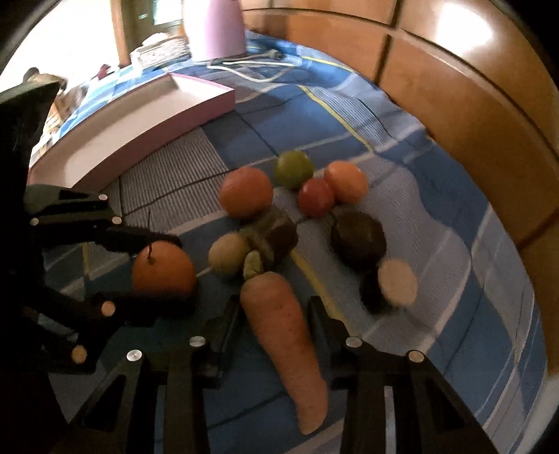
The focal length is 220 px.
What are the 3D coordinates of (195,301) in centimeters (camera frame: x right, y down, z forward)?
(-5.1, 3.7, 12.7)

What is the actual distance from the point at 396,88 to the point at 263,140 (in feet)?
0.943

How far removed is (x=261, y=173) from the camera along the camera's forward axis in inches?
5.71

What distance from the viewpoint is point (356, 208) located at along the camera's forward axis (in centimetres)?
17.1

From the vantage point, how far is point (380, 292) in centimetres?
11.8

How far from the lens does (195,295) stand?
0.424 ft

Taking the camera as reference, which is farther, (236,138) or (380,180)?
(236,138)

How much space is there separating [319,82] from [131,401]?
0.456 meters

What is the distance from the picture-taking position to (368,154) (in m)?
0.211

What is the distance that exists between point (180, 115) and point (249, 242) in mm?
161

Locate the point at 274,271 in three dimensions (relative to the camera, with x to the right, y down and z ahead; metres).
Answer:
(0.000, 0.018, 0.142)

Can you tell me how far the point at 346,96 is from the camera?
237 millimetres

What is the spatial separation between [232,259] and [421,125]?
0.323m

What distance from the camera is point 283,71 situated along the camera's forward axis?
0.330 meters

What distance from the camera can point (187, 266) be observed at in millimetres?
110

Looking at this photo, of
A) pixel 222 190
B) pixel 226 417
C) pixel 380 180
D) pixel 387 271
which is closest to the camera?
pixel 226 417

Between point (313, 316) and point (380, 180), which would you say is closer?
point (313, 316)

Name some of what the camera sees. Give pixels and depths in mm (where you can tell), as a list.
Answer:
- long carrot [283,331]: 96 mm
- white cable [251,63]
- pink kettle [217,27]
- pink-rimmed white tray [139,118]: 226 mm
